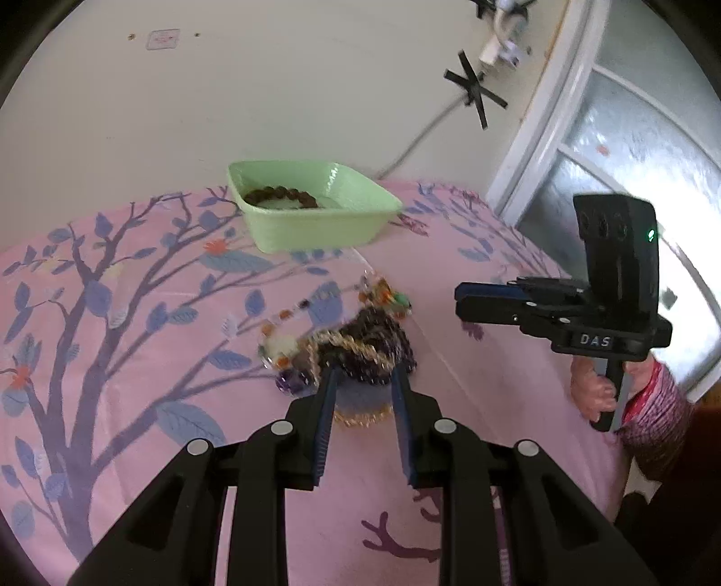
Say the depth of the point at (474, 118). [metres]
0.442 m

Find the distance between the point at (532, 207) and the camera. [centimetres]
60.4 cm

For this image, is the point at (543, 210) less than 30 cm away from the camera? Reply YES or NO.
NO

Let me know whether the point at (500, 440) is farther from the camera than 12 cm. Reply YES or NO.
YES

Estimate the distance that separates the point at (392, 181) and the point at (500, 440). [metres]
0.450 m

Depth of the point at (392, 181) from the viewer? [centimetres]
47.2 cm

